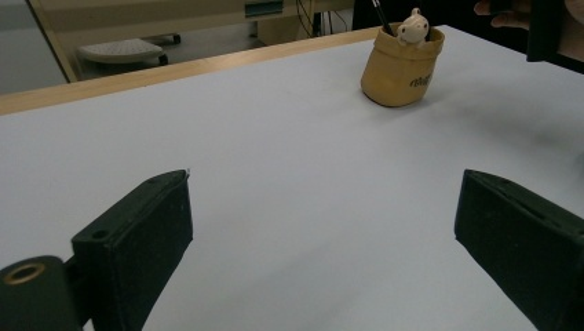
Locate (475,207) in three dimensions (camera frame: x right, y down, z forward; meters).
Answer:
(0.055, 0.013, 0.090)

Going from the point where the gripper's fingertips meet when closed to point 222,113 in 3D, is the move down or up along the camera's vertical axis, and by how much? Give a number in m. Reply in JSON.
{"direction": "up", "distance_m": 0.065}

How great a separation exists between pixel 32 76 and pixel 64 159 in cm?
118.1

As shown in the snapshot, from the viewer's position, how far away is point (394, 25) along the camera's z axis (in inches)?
14.20

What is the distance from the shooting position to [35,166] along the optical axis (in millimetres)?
258

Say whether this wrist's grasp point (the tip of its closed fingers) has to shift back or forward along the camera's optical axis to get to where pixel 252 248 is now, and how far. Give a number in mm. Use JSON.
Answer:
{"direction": "forward", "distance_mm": 95}

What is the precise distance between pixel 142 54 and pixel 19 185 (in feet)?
5.484

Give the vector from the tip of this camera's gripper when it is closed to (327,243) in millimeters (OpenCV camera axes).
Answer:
(15, 49, 101)

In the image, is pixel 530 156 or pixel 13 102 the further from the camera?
pixel 13 102

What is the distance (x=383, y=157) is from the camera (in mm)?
290

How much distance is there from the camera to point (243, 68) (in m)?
0.423

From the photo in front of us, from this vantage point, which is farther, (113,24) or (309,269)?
(113,24)

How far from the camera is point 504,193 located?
0.263 ft

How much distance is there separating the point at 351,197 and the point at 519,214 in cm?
17.6

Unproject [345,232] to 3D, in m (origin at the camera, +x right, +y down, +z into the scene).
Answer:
(0.039, 0.050, 0.222)

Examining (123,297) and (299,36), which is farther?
(299,36)

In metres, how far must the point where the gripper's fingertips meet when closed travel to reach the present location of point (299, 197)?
0.134

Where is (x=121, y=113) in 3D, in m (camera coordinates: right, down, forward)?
(-0.186, -0.056, 0.323)

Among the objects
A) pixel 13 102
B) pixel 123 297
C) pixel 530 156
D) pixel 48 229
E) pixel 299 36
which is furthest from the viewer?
pixel 299 36

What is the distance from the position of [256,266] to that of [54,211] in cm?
16.1

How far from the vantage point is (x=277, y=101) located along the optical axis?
14.11 inches

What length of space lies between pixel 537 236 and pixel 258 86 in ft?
1.158

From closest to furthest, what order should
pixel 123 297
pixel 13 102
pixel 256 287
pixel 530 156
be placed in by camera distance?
pixel 123 297, pixel 256 287, pixel 530 156, pixel 13 102

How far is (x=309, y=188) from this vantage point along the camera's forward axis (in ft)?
0.837

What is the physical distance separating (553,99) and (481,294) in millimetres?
350

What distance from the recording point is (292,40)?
5.854 ft

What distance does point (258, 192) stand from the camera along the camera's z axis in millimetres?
249
